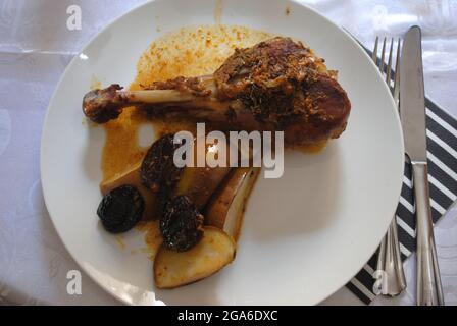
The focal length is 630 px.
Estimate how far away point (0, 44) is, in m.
0.553
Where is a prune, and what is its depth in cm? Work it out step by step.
Position in the image: (160, 166)
Opposite edges: (157, 192), (164, 136)
Span in pixels = √((164 - 157)² + (192 - 136)²) = 56 px
Physical span ≈ 4.2 cm
Distance from the camera = focal length × physical span / span in pixels = 630 × 4.2 / 56 = 47.2 cm
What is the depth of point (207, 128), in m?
0.510
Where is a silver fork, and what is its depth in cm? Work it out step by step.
Position in the image: (390, 238)
Opposite edges: (392, 39), (392, 295)
Span in pixels = 295 - 39 = 256 px
Physical span ≈ 19.4 cm
Distance from the camera = focal length × physical span / span in pixels = 630 × 19.4 / 256 = 47.7 cm
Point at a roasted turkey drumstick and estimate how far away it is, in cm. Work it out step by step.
Position in the image: (246, 95)
Opposite edges: (83, 101), (344, 93)
Span in pixels = √((344 - 83)² + (101 - 93)²) = 261 px
Physical span ≈ 20.0 cm
Distance from the camera = focal length × physical span / span in pixels = 630 × 20.0 / 261 = 48.3 cm
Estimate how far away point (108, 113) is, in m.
0.490
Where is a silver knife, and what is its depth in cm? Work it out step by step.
Position in the image: (418, 165)
Opposite edges: (408, 31), (430, 304)
Span in pixels = √((430 - 408)² + (304 - 31)²) = 274 px
Physical span ≈ 22.5 cm
Distance from the camera = focal length × physical span / span in pixels = 630 × 22.5 / 274 = 51.7 cm
